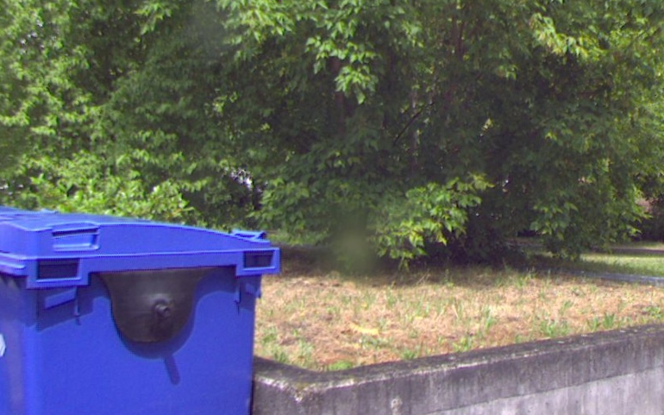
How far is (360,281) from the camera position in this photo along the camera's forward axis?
22.8 feet

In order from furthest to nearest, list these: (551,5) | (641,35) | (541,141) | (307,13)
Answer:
(541,141)
(641,35)
(551,5)
(307,13)

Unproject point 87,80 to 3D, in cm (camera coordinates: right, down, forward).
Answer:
(-254, -128, 898)

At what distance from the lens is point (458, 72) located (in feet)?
26.7

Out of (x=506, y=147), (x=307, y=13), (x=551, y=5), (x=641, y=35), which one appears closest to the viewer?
(x=307, y=13)

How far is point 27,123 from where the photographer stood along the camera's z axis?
27.7ft

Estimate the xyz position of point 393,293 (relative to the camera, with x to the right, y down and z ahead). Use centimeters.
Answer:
(45, 60, 617)

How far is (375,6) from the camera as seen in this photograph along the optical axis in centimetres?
651

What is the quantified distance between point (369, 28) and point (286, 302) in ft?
7.36

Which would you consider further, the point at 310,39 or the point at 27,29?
the point at 27,29

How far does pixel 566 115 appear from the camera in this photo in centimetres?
773

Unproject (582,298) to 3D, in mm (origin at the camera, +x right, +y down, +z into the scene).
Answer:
(1861, 650, 6298)

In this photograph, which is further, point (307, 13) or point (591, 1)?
point (591, 1)

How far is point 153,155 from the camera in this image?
7366mm

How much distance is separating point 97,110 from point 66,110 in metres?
1.04

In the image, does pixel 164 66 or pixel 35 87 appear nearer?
pixel 164 66

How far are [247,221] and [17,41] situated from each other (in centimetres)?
618

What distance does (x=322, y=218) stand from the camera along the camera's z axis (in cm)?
762

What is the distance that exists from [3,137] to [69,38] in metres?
1.13

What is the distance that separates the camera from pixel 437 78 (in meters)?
8.80

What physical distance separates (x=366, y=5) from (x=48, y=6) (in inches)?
156

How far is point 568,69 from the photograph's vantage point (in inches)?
315

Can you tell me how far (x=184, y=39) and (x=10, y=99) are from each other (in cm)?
180
